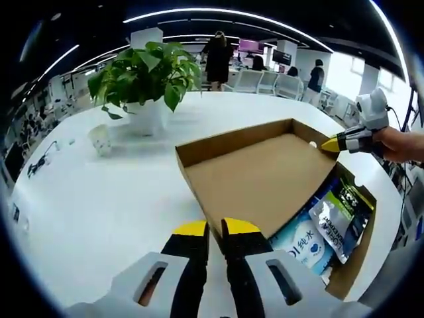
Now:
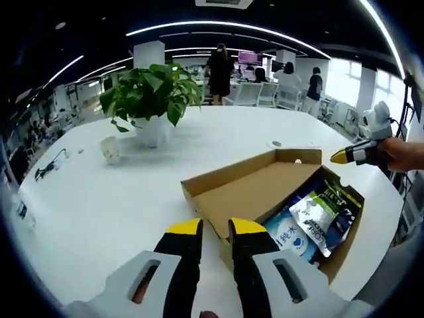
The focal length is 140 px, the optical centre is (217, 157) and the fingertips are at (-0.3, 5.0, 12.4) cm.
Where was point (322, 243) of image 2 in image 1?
[339, 249]
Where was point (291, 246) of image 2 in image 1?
[309, 252]
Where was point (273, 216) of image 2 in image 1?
[291, 221]
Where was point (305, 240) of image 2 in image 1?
[322, 246]
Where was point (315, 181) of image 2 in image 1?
[331, 179]
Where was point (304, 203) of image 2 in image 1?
[322, 205]
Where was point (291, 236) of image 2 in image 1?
[309, 241]
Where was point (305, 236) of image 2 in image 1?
[322, 242]
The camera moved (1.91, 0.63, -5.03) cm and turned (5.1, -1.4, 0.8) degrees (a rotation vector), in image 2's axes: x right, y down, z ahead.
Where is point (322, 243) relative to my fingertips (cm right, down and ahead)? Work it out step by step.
In image 1: (339, 249)
Lens distortion: too large to triangulate
Estimated depth ≈ 14.5 cm
Right of the camera ≈ 16.9 cm
Down from the camera ≈ 13.7 cm
Offset = (right, down, depth) - fingertips = (16.9, 13.7, 14.5) - (-0.3, 5.0, 12.4) = (17.2, 8.7, 2.1) cm
Is that point where the fingertips would close? no
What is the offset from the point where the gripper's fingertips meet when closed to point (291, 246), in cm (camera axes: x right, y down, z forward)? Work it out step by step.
In image 1: (309, 252)
Lens distortion: too large to triangulate
Estimated depth ≈ 17.1 cm
Right of the camera ≈ 12.2 cm
Down from the camera ≈ 14.4 cm
Offset = (right, down, depth) - fingertips = (12.2, 14.4, 17.1) - (-0.3, 5.0, 12.4) = (12.5, 9.4, 4.7) cm
Is that point where the fingertips would close? no
